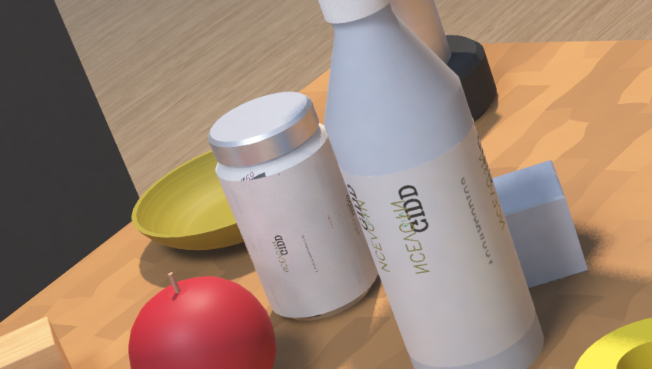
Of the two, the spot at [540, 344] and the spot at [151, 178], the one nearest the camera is the spot at [540, 344].
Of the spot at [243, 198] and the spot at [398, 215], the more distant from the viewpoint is the spot at [243, 198].
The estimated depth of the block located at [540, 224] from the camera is 30.1 in.
